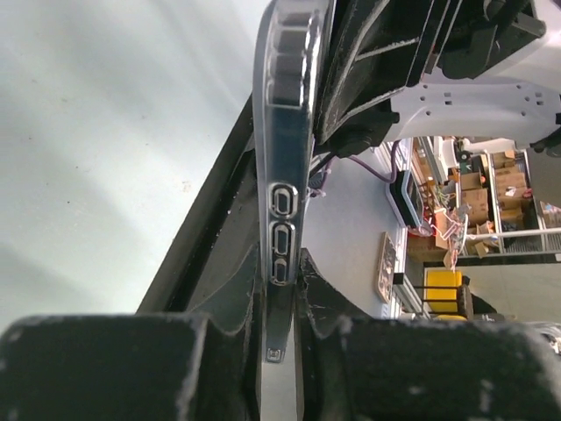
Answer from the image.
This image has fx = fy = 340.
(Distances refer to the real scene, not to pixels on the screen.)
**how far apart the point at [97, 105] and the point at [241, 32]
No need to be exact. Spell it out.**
twenty-four centimetres

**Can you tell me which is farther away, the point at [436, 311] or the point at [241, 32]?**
the point at [436, 311]

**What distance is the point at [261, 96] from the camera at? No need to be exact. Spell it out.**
seven centimetres

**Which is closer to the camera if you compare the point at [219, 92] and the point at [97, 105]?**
the point at [97, 105]

